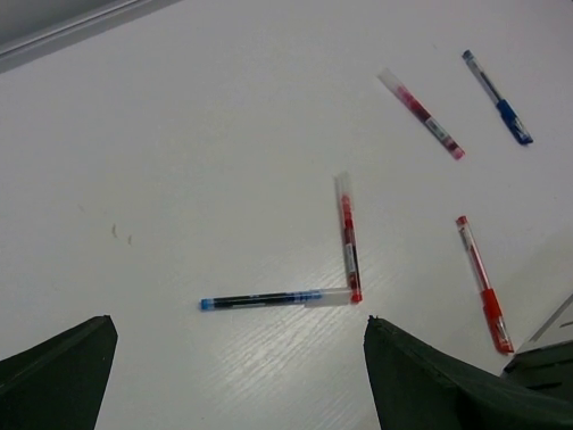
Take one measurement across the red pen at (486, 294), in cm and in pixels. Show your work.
Physical size ≈ 14.8 cm
Opposite edges: (461, 216), (506, 353)
Size in pixels = √((506 - 461)² + (353 - 216)²) = 144 px
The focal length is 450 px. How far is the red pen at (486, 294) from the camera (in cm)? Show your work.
Distance from the camera = focal length × physical size / size in pixels = 450 × 14.8 / 144 = 46.2 cm
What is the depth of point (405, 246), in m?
0.459
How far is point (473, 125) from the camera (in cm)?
53.6
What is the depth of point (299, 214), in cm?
45.2
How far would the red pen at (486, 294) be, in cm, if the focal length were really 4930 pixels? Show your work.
Distance from the camera = focal length × physical size / size in pixels = 4930 × 14.8 / 144 = 506.7 cm
